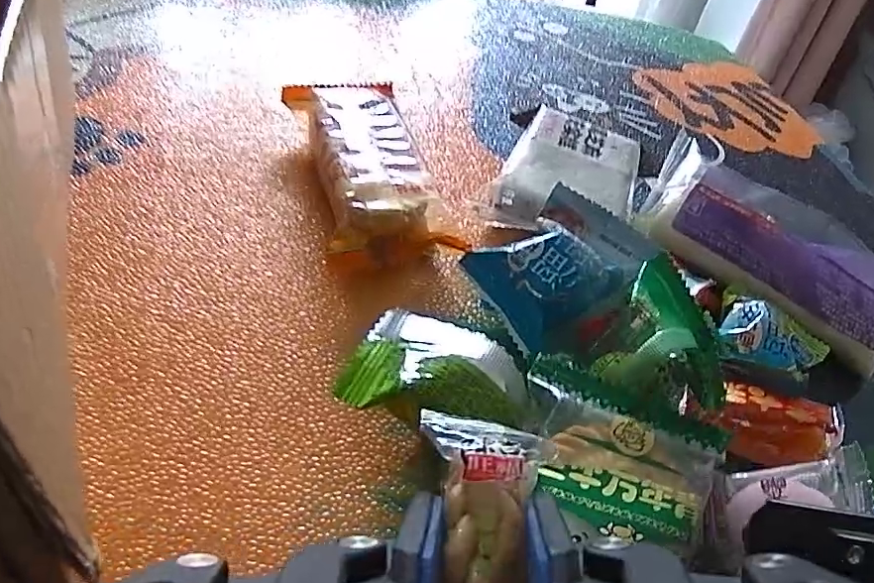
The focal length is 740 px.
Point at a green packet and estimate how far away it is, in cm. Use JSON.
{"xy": [414, 363], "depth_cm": 19.2}
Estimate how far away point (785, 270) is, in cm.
28.4
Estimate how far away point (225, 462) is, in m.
0.187
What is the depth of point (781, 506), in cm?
17.4
